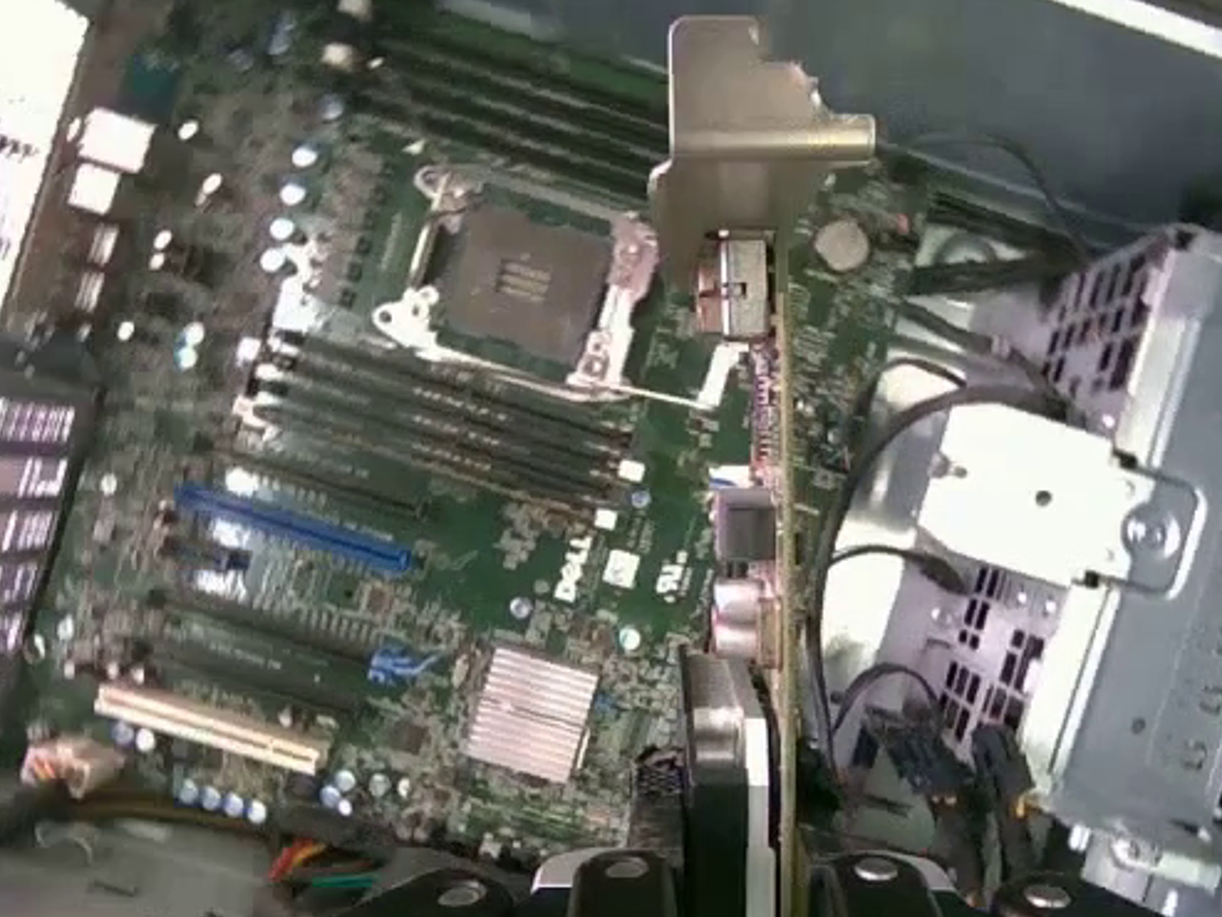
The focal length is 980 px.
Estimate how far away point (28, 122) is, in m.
0.385
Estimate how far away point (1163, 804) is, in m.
0.311
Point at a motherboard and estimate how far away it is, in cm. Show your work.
Position in the image: (387, 571)
Endpoints: (368, 816), (501, 32)
Span in pixels = sqrt((501 - 368)**2 + (816 - 32)**2) = 795 px
True span ~ 30.9 cm
Distance = focal length * true span / span in pixels = 980 * 30.9 / 795 = 38.1 cm
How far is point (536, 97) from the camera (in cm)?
37.5
